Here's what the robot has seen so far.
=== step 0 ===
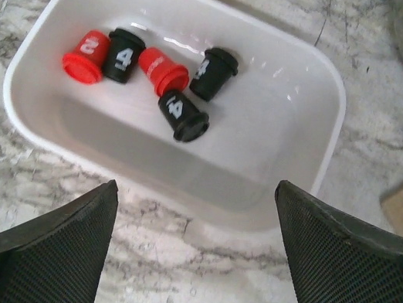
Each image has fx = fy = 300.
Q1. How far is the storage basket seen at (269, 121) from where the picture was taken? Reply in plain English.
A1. About 29.3 centimetres from the camera.

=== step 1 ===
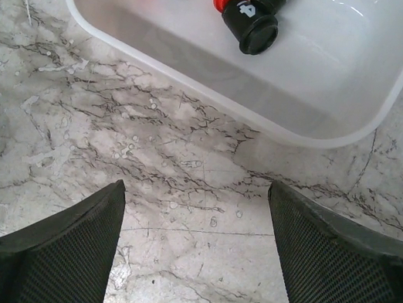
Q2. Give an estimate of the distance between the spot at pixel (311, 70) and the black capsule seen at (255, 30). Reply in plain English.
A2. 6.3 centimetres or so.

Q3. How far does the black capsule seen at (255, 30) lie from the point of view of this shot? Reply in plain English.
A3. I'd estimate 23.6 centimetres.

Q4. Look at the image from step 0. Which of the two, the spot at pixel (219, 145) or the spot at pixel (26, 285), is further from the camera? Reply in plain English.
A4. That's the spot at pixel (219, 145).

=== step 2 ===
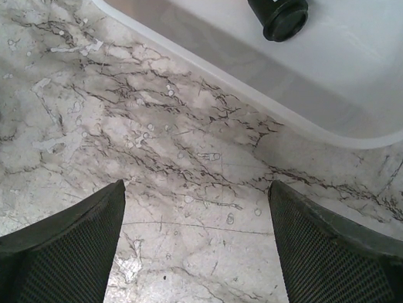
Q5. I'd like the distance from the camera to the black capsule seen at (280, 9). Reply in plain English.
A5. Close to 21.1 centimetres.

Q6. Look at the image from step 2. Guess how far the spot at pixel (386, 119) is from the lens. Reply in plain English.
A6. Its depth is about 19.5 centimetres.

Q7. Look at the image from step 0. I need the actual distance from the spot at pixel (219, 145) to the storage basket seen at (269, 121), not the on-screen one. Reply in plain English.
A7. Best guess: 5.4 centimetres.

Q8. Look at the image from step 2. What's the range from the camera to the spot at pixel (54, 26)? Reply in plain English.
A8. 26.5 centimetres.

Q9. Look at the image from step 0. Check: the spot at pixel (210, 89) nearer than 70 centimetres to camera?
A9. yes

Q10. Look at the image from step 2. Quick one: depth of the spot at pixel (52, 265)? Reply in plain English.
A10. Around 7.6 centimetres.

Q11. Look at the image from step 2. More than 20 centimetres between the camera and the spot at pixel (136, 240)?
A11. yes

